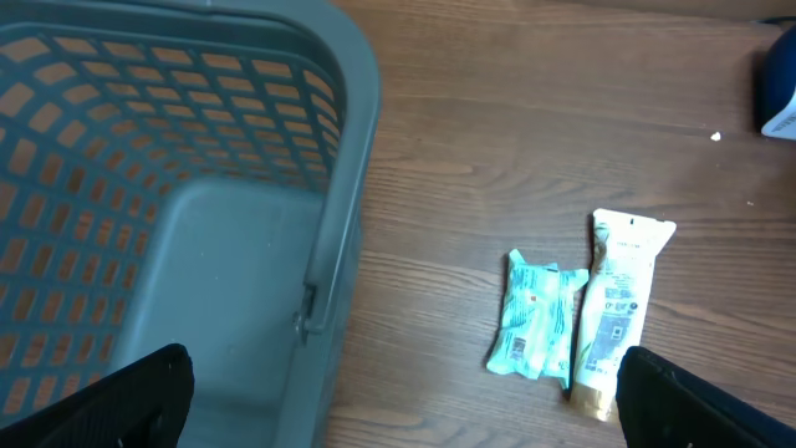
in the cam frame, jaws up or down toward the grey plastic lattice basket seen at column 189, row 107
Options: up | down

up

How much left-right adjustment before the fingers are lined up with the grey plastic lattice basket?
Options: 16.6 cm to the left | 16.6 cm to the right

16.6 cm to the left

